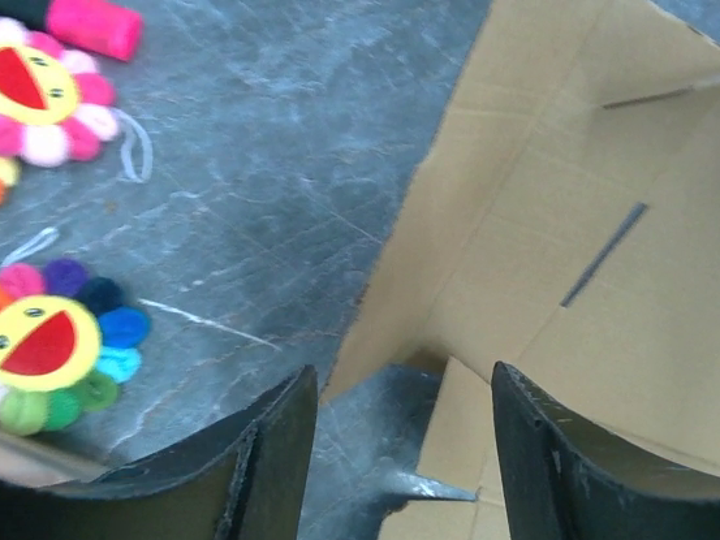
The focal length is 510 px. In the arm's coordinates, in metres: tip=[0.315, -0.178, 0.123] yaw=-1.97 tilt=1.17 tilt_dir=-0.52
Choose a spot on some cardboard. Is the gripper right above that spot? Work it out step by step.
Cardboard: at (684, 348)
Where the gripper would land: (342, 410)
Offset right in the image ≈ 0.162 m
Offset up in the image ≈ 0.030 m
Image right, in the arm's axes = (cos(yaw), sin(yaw)) = (cos(-1.97), sin(-1.97)) = (-0.389, -0.921)
Image up, in the arm's axes = (-sin(yaw), cos(yaw)) = (0.921, -0.389)
Move = offset right × image right + offset up × image up = 0.162 × (-0.389, -0.921) + 0.030 × (0.921, -0.389) = (-0.035, -0.161) m
New position = tip + move = (0.315, -0.178) + (-0.035, -0.161) = (0.280, -0.339) m
Distance to move = √((-0.035)² + (-0.161)²) = 0.165 m
Lined up (within 0.02 m)? 0.165 ≥ 0.02, so no
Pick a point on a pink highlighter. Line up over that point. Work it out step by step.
Pink highlighter: at (99, 26)
Where the gripper would land: (342, 410)
Offset right in the image ≈ -0.127 m
Offset up in the image ≈ 0.174 m
Image right, in the arm's axes = (cos(yaw), sin(yaw)) = (cos(-1.97), sin(-1.97)) = (-0.389, -0.921)
Image up, in the arm's axes = (-sin(yaw), cos(yaw)) = (0.921, -0.389)
Move = offset right × image right + offset up × image up = -0.127 × (-0.389, -0.921) + 0.174 × (0.921, -0.389) = (0.210, 0.049) m
New position = tip + move = (0.315, -0.178) + (0.210, 0.049) = (0.525, -0.129) m
Distance to move = √(0.210² + 0.049²) = 0.216 m
Lined up to begin with (within 0.02 m)? 0.216 ≥ 0.02, so no
